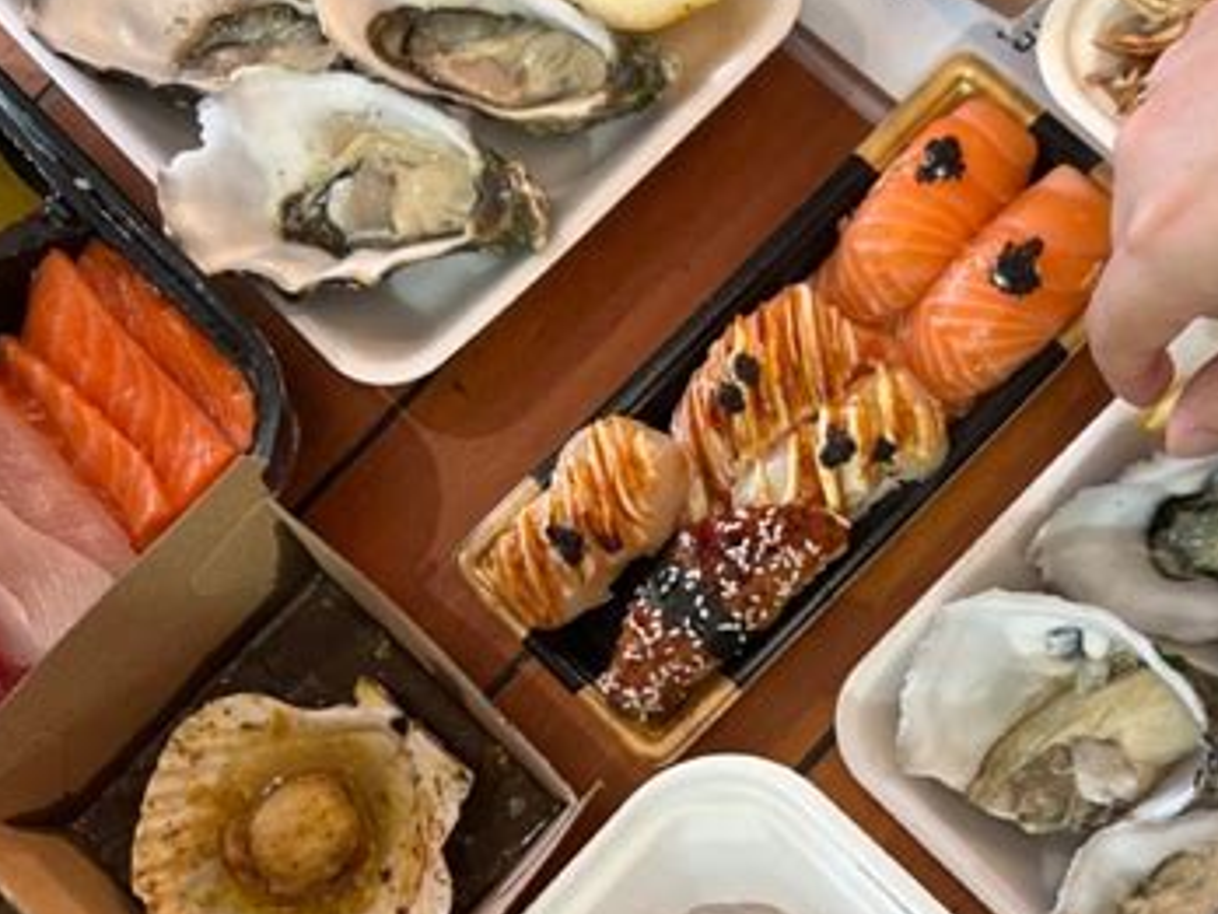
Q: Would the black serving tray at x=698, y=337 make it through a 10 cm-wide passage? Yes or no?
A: Yes
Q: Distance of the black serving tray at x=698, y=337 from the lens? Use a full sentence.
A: From the viewpoint of this photo, the black serving tray at x=698, y=337 is 82.0 cm away.
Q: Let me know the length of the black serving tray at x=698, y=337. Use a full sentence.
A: The length of the black serving tray at x=698, y=337 is about 20.3 cm.
